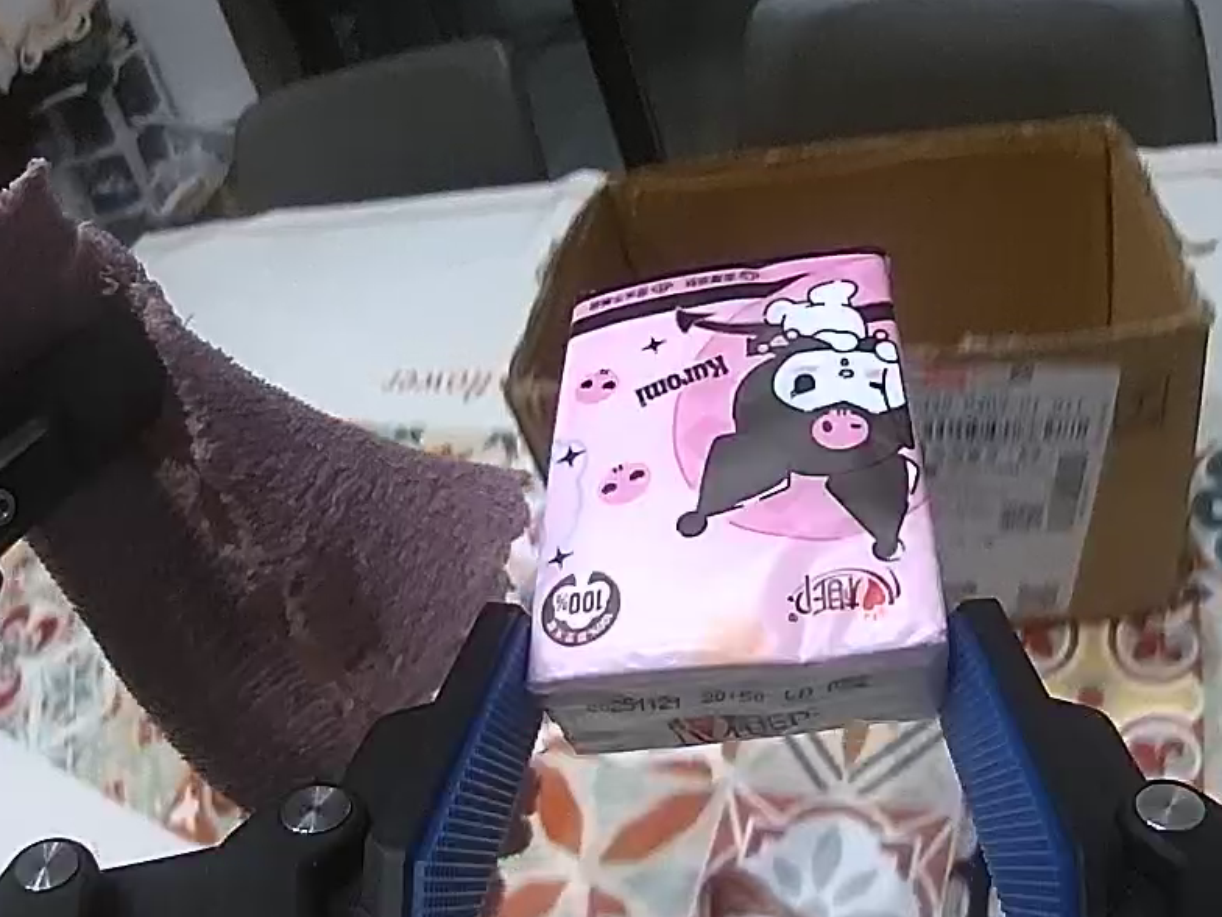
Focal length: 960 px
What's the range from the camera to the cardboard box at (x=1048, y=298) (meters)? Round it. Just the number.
0.42
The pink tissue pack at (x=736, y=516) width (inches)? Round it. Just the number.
2
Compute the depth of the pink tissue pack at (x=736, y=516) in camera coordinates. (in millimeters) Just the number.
111
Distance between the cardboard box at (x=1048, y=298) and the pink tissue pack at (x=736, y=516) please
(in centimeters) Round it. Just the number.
35
